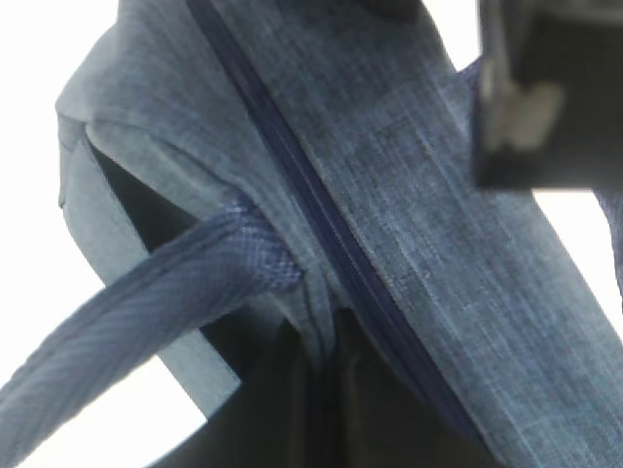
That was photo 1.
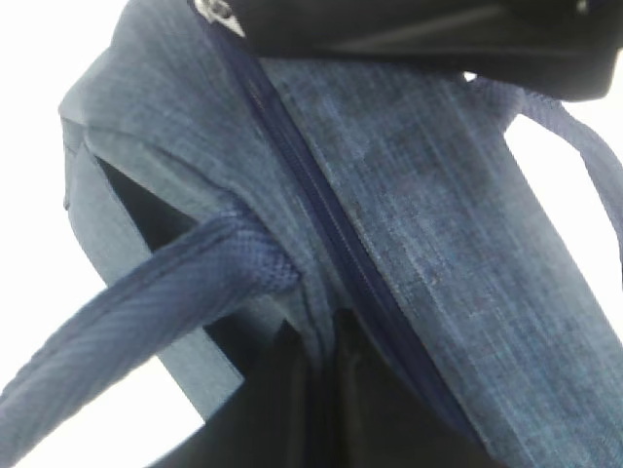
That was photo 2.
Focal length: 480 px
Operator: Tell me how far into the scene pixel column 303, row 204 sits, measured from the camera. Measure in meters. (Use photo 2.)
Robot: ~0.098 m.
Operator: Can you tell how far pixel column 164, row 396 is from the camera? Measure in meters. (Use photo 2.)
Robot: ~0.269 m.
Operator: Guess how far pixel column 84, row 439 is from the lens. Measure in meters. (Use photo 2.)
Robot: ~0.258 m.
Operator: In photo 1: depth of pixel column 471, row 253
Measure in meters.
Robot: ~0.092 m.
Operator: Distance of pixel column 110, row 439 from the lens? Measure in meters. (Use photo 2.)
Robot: ~0.261 m.
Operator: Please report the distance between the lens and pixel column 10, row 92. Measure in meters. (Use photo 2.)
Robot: ~0.249 m.
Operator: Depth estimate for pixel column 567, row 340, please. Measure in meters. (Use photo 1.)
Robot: ~0.093 m.
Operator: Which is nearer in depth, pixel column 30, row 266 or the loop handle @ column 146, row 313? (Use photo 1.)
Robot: The loop handle @ column 146, row 313.
